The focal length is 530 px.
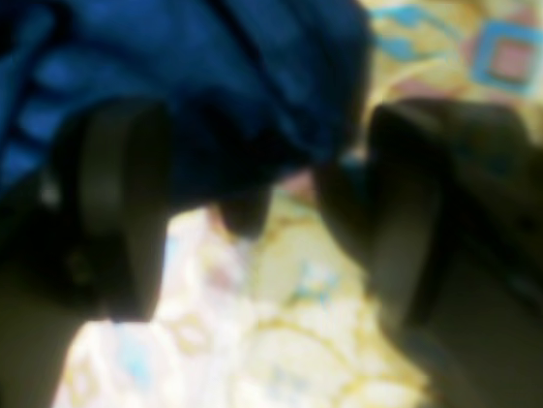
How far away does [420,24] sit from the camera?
114mm

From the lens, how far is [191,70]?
0.380ft

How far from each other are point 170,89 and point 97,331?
0.08m

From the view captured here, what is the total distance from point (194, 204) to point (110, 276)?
0.146 ft

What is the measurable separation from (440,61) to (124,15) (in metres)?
0.07

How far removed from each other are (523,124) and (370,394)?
71 mm

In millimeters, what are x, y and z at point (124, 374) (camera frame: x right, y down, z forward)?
(-43, 50, 158)

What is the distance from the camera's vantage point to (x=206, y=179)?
0.12 m

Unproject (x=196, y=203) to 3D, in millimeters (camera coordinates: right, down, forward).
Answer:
(-18, 0, 130)

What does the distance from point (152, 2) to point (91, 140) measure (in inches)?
1.86

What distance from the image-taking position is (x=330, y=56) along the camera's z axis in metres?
0.11

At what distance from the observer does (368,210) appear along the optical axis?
123mm

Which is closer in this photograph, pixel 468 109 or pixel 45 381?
pixel 45 381

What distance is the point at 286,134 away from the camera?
0.375ft

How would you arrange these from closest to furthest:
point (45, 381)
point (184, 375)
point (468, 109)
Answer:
point (45, 381), point (468, 109), point (184, 375)

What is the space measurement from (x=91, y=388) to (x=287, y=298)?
0.236ft

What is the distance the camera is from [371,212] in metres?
0.12

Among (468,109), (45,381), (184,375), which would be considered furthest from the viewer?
(184,375)

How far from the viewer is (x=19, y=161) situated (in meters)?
0.14

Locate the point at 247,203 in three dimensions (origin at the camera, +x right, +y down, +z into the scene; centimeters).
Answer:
(-0.6, 0.0, 13.3)

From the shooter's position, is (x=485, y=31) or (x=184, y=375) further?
(x=184, y=375)

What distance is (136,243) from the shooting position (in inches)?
3.55

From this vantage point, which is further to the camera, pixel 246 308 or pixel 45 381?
pixel 246 308
